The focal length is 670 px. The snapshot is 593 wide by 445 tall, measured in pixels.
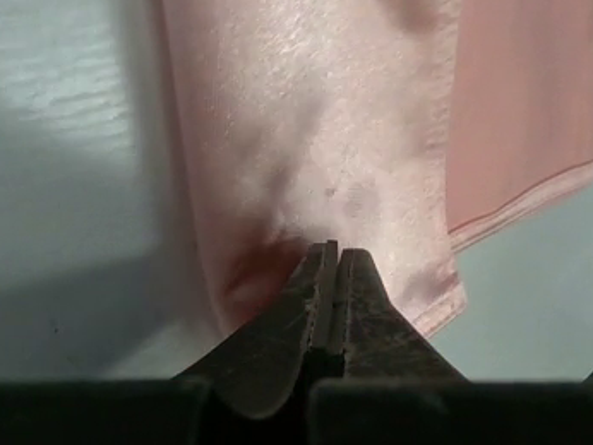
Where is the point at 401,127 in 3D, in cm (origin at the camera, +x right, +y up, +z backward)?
(2.7, 2.4, -16.6)

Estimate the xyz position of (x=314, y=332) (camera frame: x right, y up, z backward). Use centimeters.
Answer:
(0.3, -1.5, -9.5)

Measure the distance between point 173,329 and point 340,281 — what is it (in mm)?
44

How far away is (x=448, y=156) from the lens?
18.9 cm

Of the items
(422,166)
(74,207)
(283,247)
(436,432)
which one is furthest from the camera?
(422,166)

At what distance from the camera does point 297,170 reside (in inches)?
5.69

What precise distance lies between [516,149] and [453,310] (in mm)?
58

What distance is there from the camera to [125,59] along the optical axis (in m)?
0.115

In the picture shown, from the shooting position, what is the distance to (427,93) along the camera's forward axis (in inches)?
6.64

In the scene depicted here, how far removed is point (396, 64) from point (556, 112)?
0.320ft

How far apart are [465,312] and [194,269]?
0.429 ft

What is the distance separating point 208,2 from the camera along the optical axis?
0.117 metres

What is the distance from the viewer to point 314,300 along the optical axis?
0.353 feet

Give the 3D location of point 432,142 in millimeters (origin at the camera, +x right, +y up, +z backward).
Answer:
(37, 21, -177)

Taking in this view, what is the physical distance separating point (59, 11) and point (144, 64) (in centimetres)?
1.7

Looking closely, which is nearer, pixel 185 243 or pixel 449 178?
pixel 185 243

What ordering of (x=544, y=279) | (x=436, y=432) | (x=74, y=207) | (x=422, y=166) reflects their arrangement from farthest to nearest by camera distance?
(x=544, y=279) → (x=422, y=166) → (x=74, y=207) → (x=436, y=432)

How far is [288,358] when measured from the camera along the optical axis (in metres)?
0.085

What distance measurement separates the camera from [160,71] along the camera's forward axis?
0.396 ft

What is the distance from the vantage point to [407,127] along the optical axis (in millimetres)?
168

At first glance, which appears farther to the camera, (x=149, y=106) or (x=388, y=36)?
(x=388, y=36)

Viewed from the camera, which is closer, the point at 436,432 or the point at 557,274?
the point at 436,432
